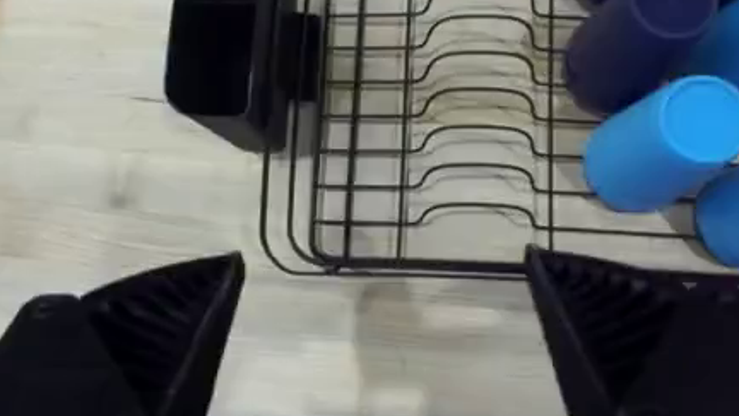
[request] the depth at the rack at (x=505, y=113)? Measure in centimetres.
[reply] ~48 cm
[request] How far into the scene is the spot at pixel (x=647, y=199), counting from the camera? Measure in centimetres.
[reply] ~41 cm
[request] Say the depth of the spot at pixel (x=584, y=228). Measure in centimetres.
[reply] ~46 cm
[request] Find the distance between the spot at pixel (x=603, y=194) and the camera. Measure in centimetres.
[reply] ~44 cm
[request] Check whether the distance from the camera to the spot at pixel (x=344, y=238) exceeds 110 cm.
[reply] No
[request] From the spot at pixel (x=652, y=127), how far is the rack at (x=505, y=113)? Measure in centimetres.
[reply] ~14 cm
